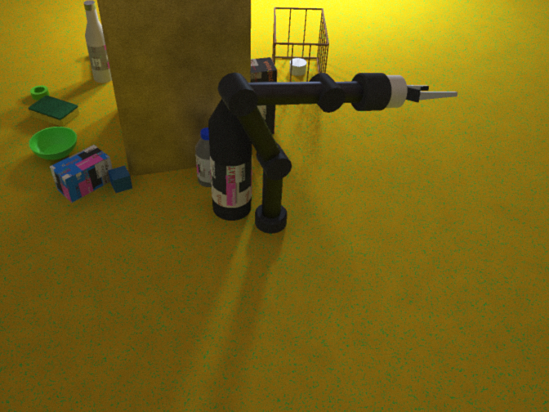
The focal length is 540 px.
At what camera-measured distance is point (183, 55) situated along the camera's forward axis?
1121mm

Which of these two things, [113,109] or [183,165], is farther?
[113,109]

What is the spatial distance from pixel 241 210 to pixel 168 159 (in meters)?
0.241

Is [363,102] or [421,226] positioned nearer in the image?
[363,102]

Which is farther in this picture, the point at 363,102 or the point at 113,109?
the point at 113,109

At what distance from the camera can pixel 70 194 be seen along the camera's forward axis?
1205 mm

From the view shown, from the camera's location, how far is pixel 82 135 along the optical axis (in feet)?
4.616

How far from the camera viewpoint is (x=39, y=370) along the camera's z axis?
0.917 metres

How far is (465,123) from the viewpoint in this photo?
1.508 metres

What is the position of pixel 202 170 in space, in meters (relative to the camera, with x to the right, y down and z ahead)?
(-0.167, -0.082, 1.245)

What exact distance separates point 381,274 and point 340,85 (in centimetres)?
38.5

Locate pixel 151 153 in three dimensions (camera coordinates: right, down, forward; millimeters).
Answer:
(-290, -124, 1265)

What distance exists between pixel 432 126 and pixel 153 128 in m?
0.756

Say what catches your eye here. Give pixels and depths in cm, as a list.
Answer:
- cap [298, 66]: 164.5 cm
- bottle [229, 165]: 109.1 cm
- bowl [53, 142]: 136.7 cm

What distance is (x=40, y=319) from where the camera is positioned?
0.992m

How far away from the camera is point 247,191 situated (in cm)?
116.6

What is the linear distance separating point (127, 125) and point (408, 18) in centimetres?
124.1

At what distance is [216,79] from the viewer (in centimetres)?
117.9
